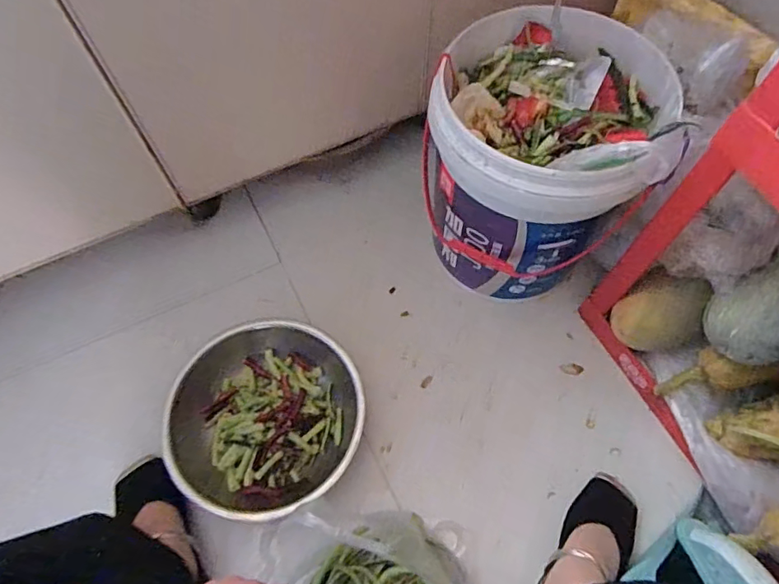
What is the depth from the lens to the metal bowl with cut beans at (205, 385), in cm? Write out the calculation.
Edges: (163, 421), (364, 421)
True span parallel to the image plane ≈ 29.4 cm
Apparent span = 364 - 163 = 201 px
Focal length ≈ 510 px
Distance from the camera = focal length × true span / apparent span = 510 × 29.4 / 201 = 74.6 cm
